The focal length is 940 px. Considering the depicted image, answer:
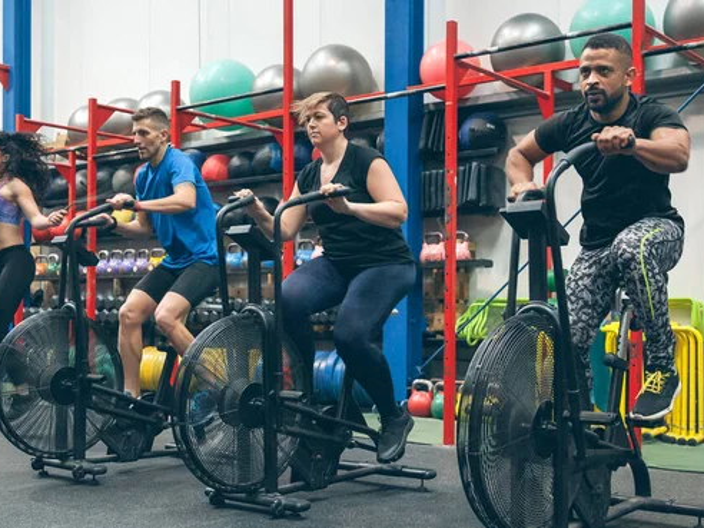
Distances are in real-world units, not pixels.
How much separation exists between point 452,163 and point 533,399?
2635 millimetres

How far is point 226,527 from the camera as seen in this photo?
286 cm

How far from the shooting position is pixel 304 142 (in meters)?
7.61

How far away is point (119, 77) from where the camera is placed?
10.2 meters

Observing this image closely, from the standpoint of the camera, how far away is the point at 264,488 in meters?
3.23

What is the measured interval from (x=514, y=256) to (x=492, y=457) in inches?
23.9

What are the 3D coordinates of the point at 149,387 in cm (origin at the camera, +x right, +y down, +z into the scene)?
(-160, 97, 744)

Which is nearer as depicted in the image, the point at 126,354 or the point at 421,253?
the point at 126,354

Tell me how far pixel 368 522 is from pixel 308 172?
132 centimetres

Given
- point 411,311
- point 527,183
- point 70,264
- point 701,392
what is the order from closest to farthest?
point 527,183 → point 70,264 → point 701,392 → point 411,311

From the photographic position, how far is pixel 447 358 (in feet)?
15.7

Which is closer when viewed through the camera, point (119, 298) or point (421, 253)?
point (421, 253)

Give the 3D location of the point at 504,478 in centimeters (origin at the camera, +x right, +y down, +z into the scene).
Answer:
(37, 51, 225)

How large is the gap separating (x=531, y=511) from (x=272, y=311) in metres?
1.33

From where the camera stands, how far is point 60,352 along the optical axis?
153 inches

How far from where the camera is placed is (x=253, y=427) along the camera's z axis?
3148 millimetres

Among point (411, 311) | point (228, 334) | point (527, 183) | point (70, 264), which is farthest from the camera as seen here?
point (411, 311)

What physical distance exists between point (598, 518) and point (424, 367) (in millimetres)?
4364

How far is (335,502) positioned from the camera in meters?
3.26

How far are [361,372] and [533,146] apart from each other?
0.98 metres

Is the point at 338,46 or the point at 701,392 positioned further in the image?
the point at 338,46

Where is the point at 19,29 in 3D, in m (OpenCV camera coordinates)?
(-3.45, -2.43, 9.78)

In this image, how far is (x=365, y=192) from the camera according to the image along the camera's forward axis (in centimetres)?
337
